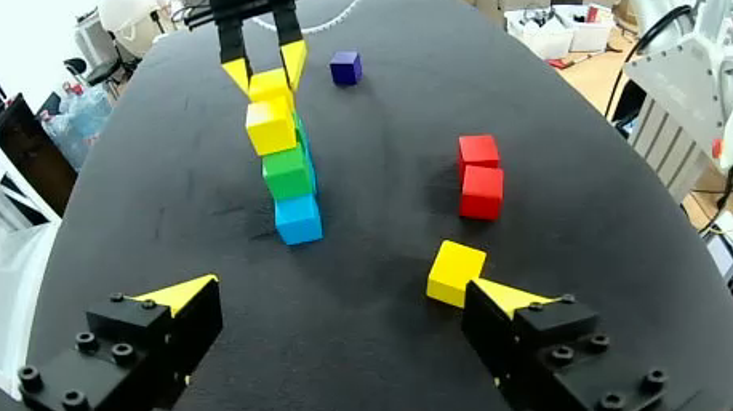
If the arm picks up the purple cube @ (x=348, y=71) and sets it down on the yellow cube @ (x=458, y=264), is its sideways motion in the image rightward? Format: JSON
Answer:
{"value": "yes"}
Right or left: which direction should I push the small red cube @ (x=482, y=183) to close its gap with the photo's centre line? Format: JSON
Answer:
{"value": "left"}
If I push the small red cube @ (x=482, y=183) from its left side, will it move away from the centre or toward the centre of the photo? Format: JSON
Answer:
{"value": "away from the centre"}
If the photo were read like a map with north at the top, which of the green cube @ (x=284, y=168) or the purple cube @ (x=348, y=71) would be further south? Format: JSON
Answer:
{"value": "the green cube"}
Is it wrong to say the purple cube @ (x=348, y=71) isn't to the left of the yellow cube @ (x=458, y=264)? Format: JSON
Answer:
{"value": "yes"}
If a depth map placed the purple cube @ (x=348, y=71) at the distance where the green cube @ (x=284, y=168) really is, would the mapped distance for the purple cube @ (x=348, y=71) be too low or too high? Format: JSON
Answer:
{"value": "too low"}
